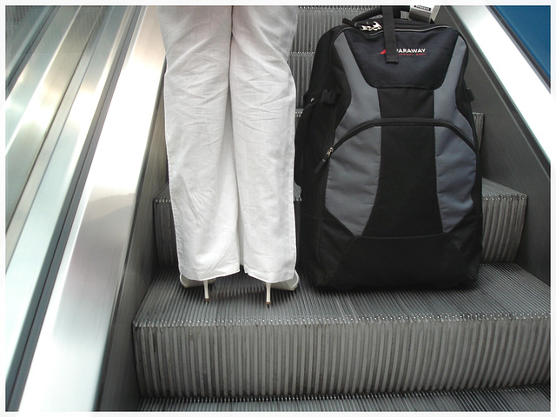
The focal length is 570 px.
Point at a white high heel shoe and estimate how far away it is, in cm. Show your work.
Location: (282, 286)
Endpoints: (267, 294), (298, 278)
Span in pixels = sqrt((298 - 267)^2 + (294 - 278)^2) = 35 px
Real span: about 9.3 cm
Depth = focal length * real span / span in pixels = 570 * 9.3 / 35 = 151.5 cm
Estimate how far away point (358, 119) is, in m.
1.429
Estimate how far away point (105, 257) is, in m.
1.257
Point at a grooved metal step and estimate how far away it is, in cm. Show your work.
Location: (341, 336)
Endpoints: (136, 343), (546, 333)
Span in pixels = sqrt((546 - 136)^2 + (343 - 333)^2) = 410 px
Real span: about 100.4 cm
Depth = focal length * real span / span in pixels = 570 * 100.4 / 410 = 139.6 cm
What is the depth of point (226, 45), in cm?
132.7
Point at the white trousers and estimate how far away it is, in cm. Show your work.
Location: (231, 139)
Endpoints: (223, 6), (236, 269)
Span in pixels = sqrt((236 - 223)^2 + (269 - 6)^2) = 263 px
Real span: about 63.1 cm
Depth = focal length * real span / span in pixels = 570 * 63.1 / 263 = 136.8 cm
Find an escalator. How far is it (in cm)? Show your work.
Location: (232, 336)
Endpoints: (6, 228), (549, 310)
Span in pixels = sqrt((549 - 6)^2 + (310 - 228)^2) = 549 px
Real span: about 134.4 cm
Depth = focal length * real span / span in pixels = 570 * 134.4 / 549 = 139.5 cm
